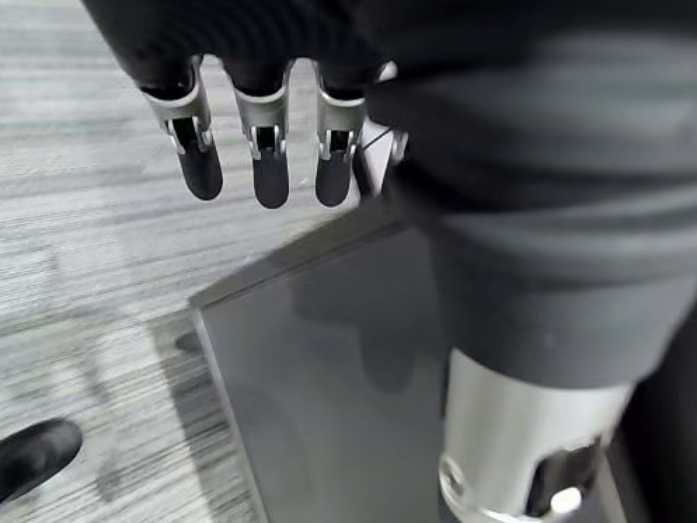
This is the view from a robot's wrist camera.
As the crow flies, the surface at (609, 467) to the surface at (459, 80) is 15 centimetres.
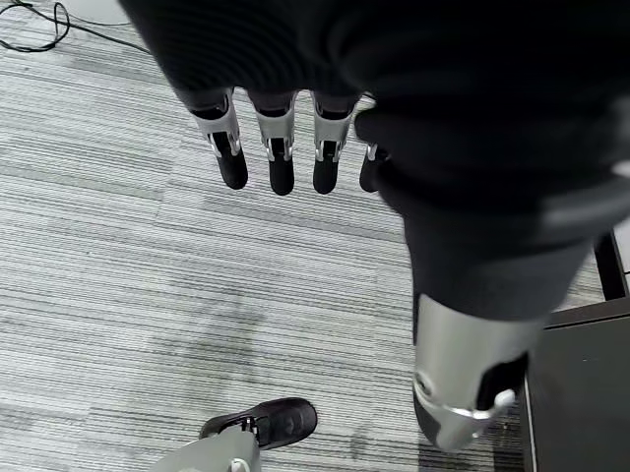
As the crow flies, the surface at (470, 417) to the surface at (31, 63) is 106 centimetres.
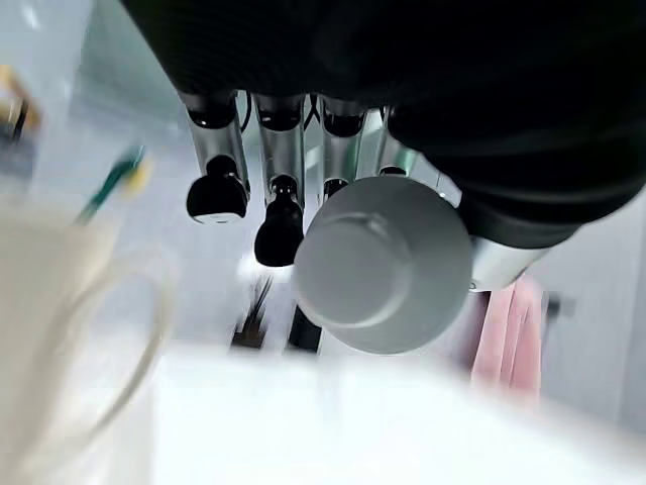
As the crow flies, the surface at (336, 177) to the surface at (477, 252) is 7 centimetres.
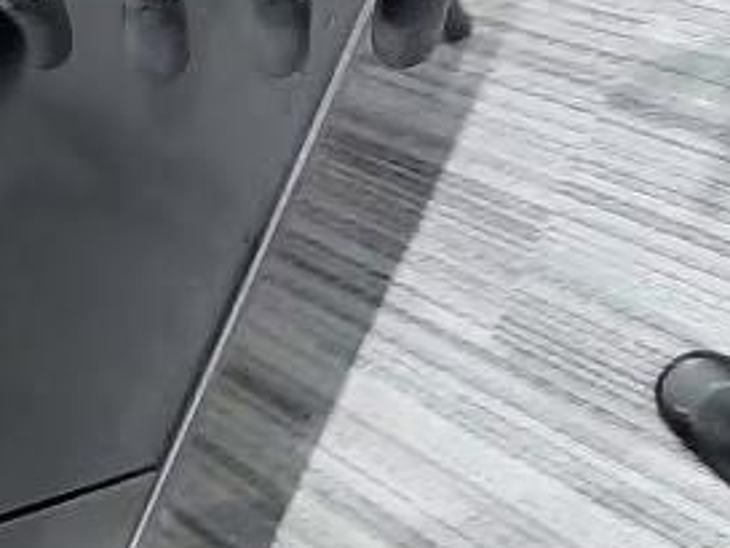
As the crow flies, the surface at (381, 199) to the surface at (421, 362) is 13 centimetres.
